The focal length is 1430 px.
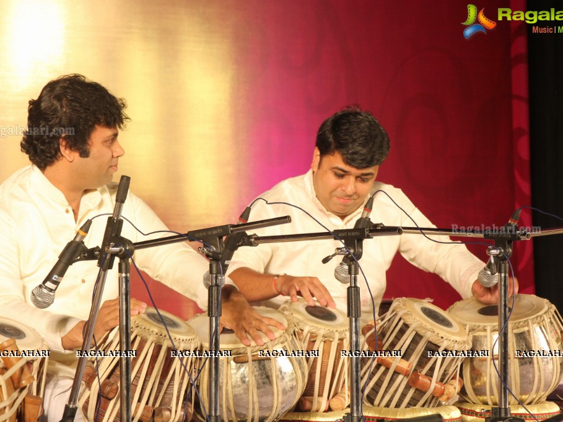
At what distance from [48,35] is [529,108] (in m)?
3.76

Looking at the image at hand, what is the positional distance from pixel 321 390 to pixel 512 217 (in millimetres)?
1363

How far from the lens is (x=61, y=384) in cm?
606

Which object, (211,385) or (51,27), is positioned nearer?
(211,385)

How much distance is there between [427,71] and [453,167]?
712 mm

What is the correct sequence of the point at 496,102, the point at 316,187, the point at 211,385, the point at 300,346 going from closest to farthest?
the point at 211,385, the point at 300,346, the point at 316,187, the point at 496,102

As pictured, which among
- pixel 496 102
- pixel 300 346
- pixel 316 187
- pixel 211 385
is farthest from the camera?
pixel 496 102

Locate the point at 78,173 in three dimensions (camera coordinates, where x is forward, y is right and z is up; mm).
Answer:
(7044, -1000, 185)

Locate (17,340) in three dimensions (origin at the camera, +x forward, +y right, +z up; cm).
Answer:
(539, -99, -49)

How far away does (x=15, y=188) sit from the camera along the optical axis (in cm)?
691

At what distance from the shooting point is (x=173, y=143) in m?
8.56

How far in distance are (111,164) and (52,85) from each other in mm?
546

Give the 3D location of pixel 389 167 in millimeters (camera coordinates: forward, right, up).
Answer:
(9596, 724, 293)

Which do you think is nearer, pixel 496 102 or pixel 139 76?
pixel 139 76

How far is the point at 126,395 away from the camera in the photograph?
4.90 metres

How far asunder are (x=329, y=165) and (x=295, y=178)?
18.6 inches

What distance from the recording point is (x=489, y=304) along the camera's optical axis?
7167 millimetres

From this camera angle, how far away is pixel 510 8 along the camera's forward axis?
33.0 ft

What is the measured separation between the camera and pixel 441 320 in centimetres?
670

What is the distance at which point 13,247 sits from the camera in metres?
6.63

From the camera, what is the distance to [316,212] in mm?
7975

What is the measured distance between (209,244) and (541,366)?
2462mm

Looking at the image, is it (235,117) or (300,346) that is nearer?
(300,346)
